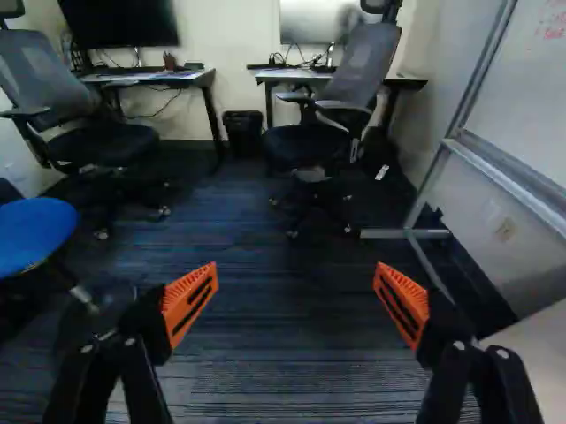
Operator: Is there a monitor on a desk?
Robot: Yes, there is.
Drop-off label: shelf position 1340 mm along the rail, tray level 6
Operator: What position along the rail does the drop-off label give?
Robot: 1340 mm
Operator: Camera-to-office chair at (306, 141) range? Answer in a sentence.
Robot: The z-distance from the camera to the office chair at (306, 141) is 3.8 ft.
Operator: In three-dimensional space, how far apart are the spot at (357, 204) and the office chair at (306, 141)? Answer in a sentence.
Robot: The estimated distance from the office chair at (306, 141) to the spot at (357, 204) is 2.3 ft.
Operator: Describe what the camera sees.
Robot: This is an office area with dark carpet, desks against the far wall, and dark office chairs in front of them. A round blue seat or tabletop is at the left, and a whiteboard on a metal frame stands at the right. Two orange-tipped gripper fingers reach in from the bottom of the view.
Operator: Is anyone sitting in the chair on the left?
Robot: No, it's empty.
